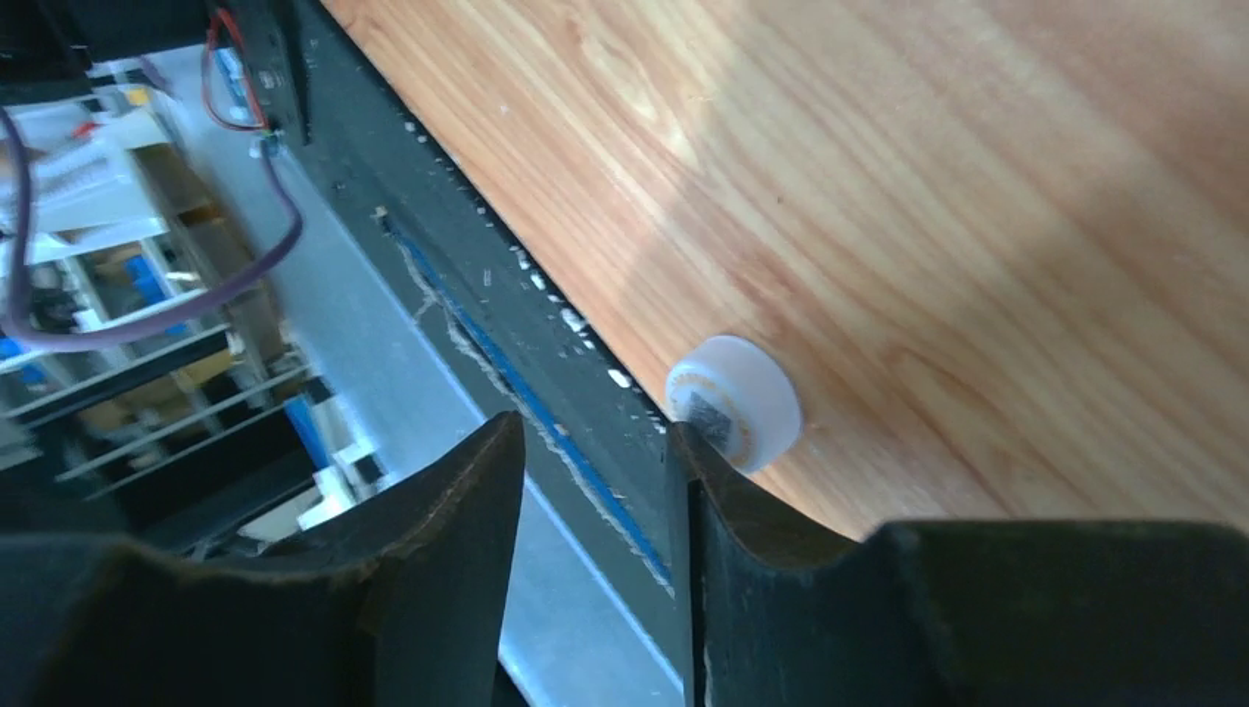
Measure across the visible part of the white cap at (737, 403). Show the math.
True size ≈ 2.9 cm
Edges: (689, 355), (784, 450)
Apparent size = √((784 − 689)² + (450 − 355)²) = 134 px
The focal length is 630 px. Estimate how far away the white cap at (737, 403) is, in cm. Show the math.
Distance = focal length × true size ÷ apparent size = 630 × 2.9 ÷ 134 = 13.6 cm
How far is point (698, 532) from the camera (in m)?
0.091
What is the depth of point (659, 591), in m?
0.232
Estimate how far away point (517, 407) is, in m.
0.254
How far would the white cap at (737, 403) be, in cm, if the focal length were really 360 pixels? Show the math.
Distance = focal length × true size ÷ apparent size = 360 × 2.9 ÷ 134 = 7.8 cm
